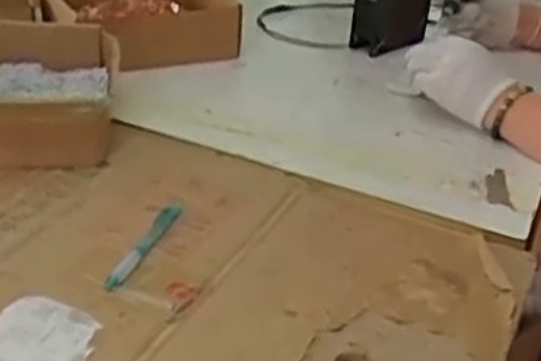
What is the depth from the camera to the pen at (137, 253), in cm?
68.4
